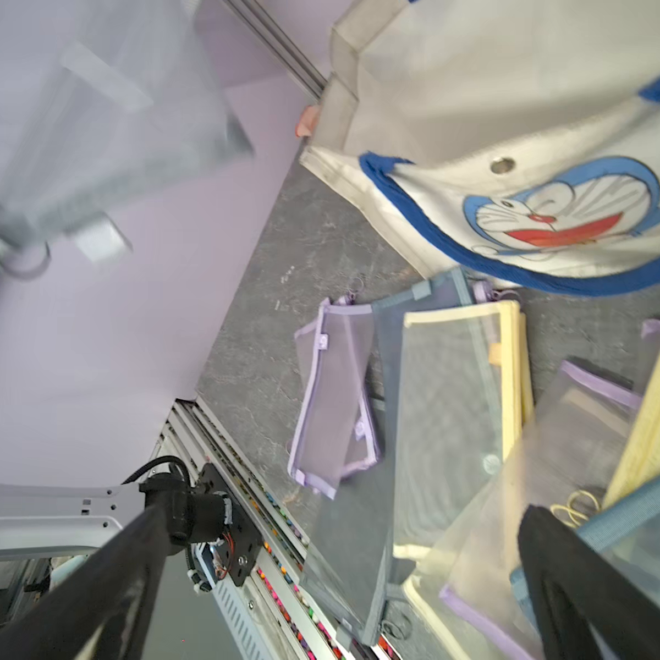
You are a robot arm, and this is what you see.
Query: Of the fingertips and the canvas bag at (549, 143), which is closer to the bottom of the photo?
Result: the fingertips
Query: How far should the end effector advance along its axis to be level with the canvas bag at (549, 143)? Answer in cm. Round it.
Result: 13
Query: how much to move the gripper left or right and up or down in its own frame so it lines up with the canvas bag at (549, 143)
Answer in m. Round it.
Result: right 0.10 / up 0.08
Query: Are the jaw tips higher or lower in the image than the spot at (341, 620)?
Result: higher
